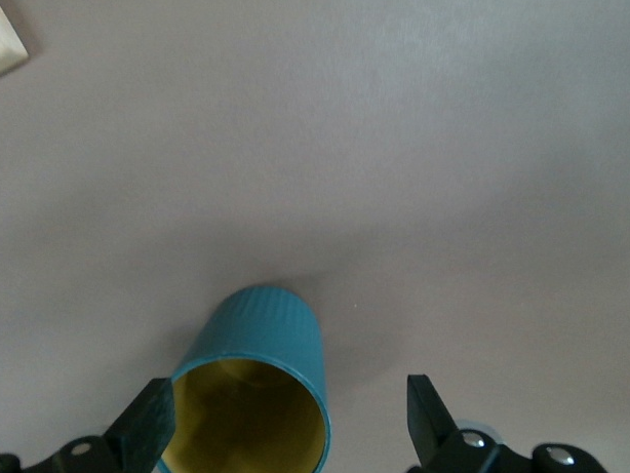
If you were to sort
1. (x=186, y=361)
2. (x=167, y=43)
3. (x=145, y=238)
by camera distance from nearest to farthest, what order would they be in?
(x=186, y=361) → (x=167, y=43) → (x=145, y=238)

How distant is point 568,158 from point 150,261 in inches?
10.80

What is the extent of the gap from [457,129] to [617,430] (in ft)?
0.812

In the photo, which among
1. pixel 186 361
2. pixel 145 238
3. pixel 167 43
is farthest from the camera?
pixel 145 238

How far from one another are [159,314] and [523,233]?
0.806 ft

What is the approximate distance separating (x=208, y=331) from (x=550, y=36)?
25.7 cm

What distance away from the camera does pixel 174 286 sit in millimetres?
262

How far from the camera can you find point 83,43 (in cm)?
23.4

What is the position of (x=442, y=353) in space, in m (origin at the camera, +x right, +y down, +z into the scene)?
(0.088, 0.080, 0.271)

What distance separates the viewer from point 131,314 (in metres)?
0.266

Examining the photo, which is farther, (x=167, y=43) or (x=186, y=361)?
(x=167, y=43)

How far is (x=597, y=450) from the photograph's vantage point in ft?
0.937

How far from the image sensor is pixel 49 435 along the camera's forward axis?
284 mm

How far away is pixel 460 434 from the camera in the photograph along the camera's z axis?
10.7 cm

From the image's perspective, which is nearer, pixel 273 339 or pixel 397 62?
pixel 273 339

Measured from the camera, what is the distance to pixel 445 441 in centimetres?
10.7

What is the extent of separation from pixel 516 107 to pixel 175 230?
0.225m

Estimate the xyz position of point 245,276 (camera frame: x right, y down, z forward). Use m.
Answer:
(-0.045, 0.026, 0.261)

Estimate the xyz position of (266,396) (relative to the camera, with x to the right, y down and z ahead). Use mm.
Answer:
(-32, 105, 258)

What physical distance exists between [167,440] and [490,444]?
10.9cm

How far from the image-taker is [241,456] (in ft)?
0.682

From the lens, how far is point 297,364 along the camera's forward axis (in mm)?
171

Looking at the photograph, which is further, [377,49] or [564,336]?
[564,336]
